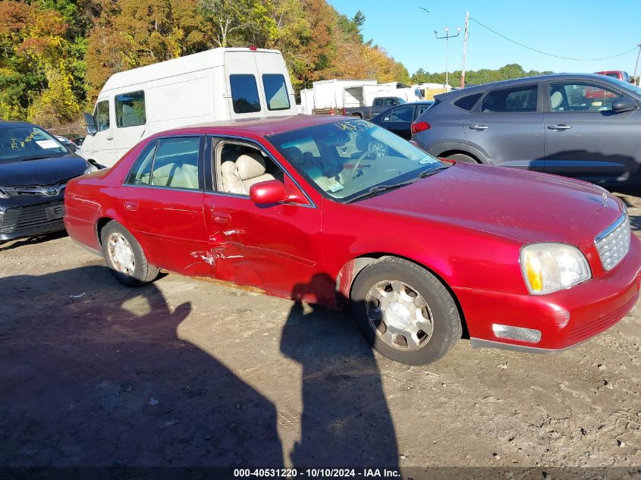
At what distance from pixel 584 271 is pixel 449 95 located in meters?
4.81

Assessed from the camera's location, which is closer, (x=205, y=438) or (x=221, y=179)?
(x=205, y=438)

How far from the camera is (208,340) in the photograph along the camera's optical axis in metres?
3.63

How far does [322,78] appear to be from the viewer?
155ft

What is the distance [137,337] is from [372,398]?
2.02 meters

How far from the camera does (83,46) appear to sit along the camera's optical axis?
116 feet

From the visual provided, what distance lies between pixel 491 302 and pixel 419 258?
0.46m

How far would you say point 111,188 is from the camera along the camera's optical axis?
4.66 m

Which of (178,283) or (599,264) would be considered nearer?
(599,264)

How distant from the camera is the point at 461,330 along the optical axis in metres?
2.87

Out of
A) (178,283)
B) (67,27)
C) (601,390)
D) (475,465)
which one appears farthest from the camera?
(67,27)

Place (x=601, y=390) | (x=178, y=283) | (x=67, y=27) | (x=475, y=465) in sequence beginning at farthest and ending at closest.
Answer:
(x=67, y=27)
(x=178, y=283)
(x=601, y=390)
(x=475, y=465)

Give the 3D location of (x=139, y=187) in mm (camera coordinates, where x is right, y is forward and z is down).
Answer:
(-1687, 4422, -487)

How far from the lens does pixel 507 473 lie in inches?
86.1

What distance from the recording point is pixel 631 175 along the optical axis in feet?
18.6

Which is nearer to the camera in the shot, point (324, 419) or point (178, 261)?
point (324, 419)

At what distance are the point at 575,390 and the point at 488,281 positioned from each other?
835 mm

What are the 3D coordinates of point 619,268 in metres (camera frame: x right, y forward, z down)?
(1.77, 2.82, 0.17)

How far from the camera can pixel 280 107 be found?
9.14 metres

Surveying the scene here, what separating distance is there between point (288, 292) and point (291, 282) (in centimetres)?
10

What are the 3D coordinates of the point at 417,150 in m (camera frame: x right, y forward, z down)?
(0.87, 4.25, -0.80)

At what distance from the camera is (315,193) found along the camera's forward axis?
3273 mm

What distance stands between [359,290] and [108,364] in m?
1.88
